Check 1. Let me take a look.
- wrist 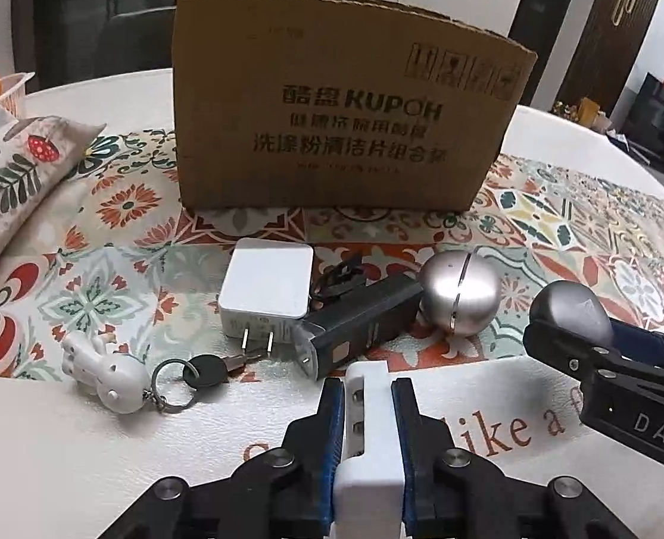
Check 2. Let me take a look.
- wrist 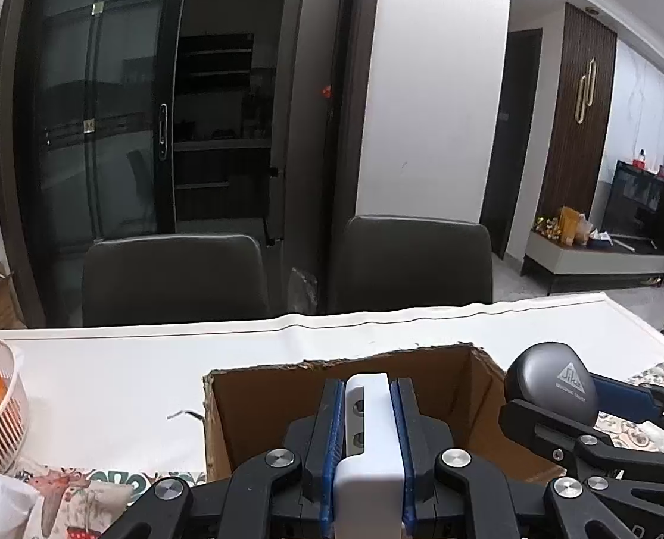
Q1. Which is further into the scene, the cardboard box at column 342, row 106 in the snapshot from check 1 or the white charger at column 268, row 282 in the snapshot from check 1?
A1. the cardboard box

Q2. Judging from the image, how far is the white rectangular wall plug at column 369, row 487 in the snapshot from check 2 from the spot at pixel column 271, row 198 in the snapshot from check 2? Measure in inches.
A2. 62.9 in

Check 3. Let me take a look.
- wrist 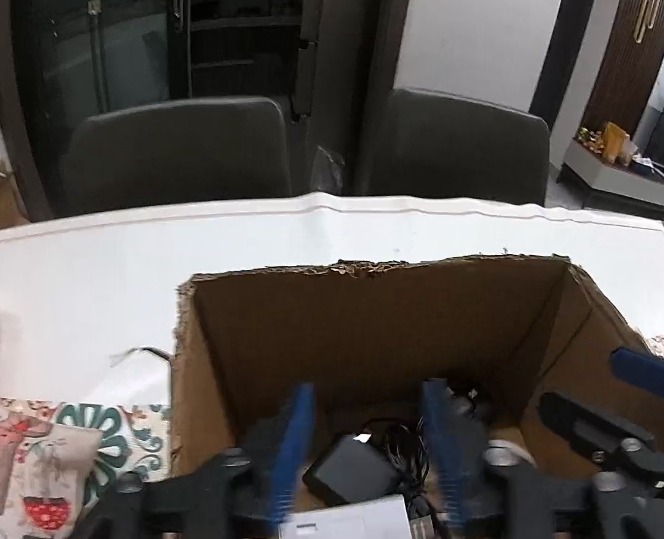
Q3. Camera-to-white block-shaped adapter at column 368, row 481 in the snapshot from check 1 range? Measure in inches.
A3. 2.7 in

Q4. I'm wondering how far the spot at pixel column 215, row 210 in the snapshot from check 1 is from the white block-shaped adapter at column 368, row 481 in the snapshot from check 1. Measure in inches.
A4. 8.8 in

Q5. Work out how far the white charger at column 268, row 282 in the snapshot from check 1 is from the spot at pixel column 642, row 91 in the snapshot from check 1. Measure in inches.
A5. 137.7 in

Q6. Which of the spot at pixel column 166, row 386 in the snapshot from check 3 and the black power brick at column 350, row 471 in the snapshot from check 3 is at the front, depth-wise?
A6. the black power brick at column 350, row 471 in the snapshot from check 3

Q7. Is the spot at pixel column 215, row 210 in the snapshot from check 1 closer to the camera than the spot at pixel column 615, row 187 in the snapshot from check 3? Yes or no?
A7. yes

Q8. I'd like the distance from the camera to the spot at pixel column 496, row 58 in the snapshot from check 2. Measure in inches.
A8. 49.0 in

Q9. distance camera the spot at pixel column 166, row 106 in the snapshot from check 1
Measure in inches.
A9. 15.5 in

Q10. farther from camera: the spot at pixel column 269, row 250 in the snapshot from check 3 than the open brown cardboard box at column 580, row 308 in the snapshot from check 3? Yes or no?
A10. yes

